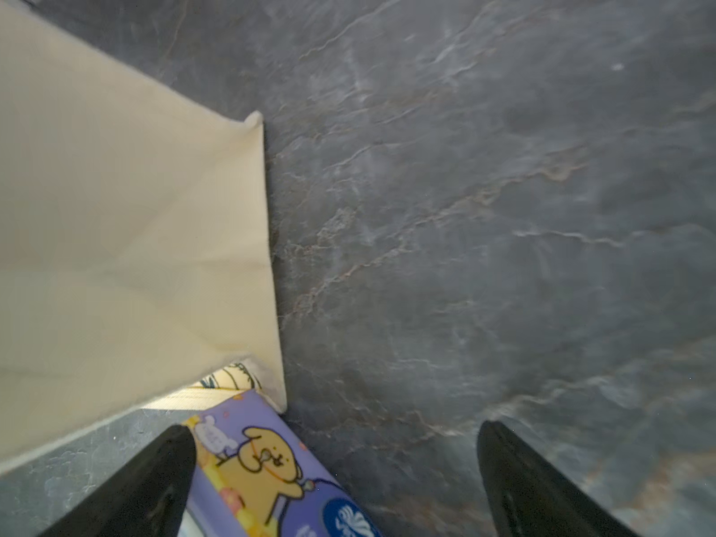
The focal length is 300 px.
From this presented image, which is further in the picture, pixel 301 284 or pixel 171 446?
pixel 301 284

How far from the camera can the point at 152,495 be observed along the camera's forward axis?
0.071m

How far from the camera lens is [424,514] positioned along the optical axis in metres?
0.121

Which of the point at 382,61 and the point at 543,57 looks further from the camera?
the point at 382,61

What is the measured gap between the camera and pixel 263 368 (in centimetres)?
13.6

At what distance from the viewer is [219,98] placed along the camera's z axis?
17.0cm

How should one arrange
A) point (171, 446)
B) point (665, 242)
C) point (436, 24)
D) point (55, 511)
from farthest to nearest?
point (55, 511), point (436, 24), point (665, 242), point (171, 446)

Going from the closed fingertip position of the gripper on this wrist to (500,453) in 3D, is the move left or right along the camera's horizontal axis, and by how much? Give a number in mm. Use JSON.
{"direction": "right", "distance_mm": 46}

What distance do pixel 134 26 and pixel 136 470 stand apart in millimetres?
270

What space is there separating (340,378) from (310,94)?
12.9cm

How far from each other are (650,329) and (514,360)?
39mm

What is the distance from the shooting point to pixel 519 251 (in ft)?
0.375

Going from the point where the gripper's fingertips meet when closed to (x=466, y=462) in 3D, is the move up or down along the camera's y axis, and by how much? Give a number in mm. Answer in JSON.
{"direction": "down", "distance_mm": 18}

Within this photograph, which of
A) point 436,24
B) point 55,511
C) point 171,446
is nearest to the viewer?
point 171,446

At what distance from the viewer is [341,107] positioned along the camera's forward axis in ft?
0.467

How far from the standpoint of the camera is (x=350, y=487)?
13.2cm

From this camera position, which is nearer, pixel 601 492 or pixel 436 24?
pixel 601 492

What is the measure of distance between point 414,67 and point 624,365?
5.05 inches

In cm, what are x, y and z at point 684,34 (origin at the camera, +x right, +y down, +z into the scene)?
(10.1, -6.8, 10.2)

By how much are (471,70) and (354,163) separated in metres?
0.057

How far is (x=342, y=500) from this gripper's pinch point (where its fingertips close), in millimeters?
36

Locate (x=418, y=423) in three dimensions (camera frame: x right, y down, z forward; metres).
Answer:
(0.024, 0.058, 0.123)

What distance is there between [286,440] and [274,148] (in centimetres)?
13.0

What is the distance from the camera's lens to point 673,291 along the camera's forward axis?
0.100 metres

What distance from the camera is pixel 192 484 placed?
3.24 inches

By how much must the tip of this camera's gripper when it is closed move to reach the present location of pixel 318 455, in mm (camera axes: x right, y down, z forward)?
(-12, 30, 43)

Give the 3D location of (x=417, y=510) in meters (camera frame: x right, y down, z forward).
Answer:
(0.023, 0.090, 0.122)
